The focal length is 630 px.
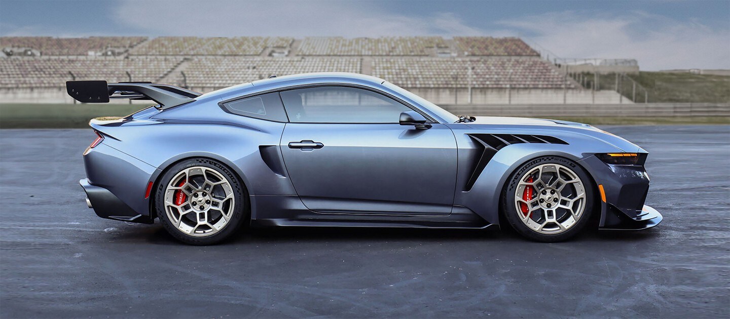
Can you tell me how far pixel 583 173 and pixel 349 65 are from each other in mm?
51786

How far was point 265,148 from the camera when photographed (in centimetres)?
456

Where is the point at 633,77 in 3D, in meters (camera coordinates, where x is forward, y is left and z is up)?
(56.34, -23.86, 7.26)

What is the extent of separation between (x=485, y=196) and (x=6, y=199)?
519 cm

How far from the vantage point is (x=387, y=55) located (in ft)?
195

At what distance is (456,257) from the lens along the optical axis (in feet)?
13.9

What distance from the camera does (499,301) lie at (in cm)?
329

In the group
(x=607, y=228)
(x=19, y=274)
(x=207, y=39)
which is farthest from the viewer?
(x=207, y=39)

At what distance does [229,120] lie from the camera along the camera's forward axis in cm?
472

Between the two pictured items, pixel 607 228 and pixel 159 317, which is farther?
pixel 607 228

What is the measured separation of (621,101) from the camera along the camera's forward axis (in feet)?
141

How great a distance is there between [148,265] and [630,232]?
11.9ft

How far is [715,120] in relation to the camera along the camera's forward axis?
92.2 ft

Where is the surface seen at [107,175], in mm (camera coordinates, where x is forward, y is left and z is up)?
(4684, 1898, -118)

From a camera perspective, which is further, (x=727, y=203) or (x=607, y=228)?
(x=727, y=203)

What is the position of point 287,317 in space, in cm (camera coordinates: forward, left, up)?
(306, 37, -76)

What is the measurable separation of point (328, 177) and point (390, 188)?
17.7 inches

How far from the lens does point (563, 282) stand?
3641mm

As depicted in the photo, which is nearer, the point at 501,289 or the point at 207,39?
the point at 501,289

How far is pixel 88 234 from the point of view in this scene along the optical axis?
16.7 ft

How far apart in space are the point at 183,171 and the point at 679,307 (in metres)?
3.27

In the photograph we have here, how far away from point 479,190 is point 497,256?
1.72ft

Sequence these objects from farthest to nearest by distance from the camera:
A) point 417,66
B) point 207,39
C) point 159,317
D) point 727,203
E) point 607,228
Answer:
point 207,39, point 417,66, point 727,203, point 607,228, point 159,317
